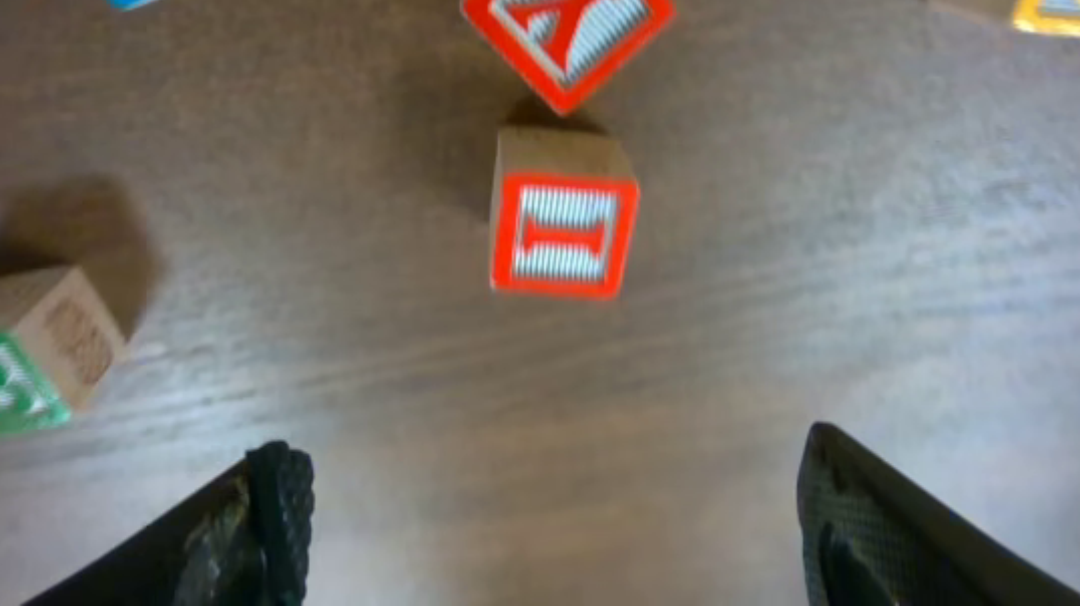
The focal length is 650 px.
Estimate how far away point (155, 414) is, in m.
0.206
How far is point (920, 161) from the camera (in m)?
0.176
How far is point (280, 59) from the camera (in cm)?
15.4
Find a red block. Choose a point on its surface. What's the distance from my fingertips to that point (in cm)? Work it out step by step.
Where the fingertips would meet: at (526, 476), depth ≈ 9.5 cm
Red block: at (565, 197), depth ≈ 14.2 cm
Ahead = object depth - fingertip depth = 14.2 - 9.5 = 4.7 cm
Right of the fingertips ≈ 0.8 cm
Down from the fingertips ≈ -4.4 cm
Straight-line distance = √(ahead² + right² + down²) = √(4.7² + 0.8² + (-4.4)²) = 6.5 cm
